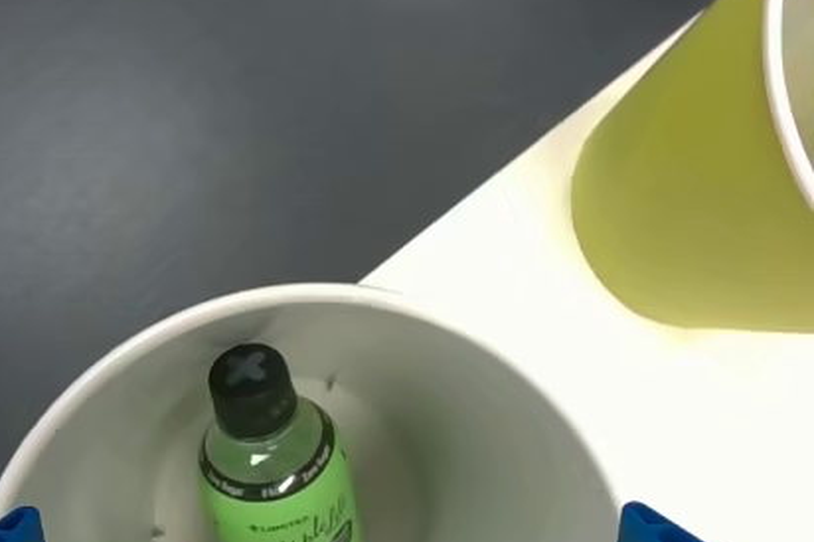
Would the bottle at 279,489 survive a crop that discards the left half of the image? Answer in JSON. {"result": "no"}
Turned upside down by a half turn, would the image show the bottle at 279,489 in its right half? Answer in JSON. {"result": "yes"}
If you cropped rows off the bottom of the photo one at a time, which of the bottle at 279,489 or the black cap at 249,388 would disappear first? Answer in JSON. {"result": "the bottle"}
